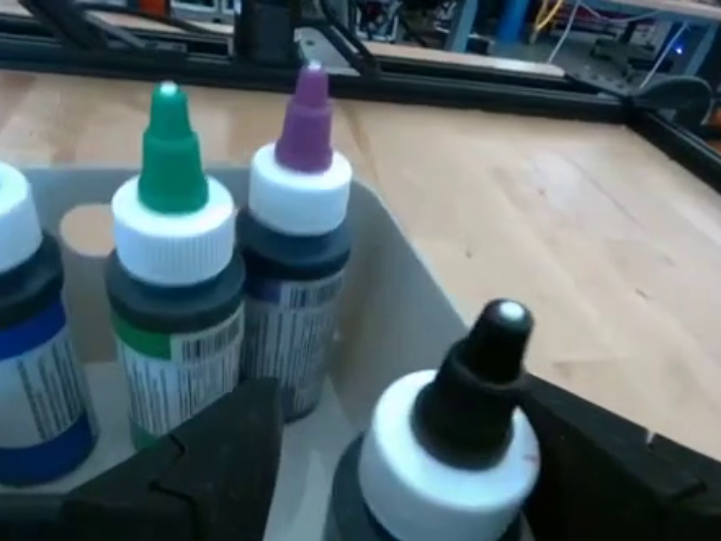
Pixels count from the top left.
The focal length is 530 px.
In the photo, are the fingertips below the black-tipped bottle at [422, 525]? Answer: No.
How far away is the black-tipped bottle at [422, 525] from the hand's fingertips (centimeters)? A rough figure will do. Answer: 3 centimeters.
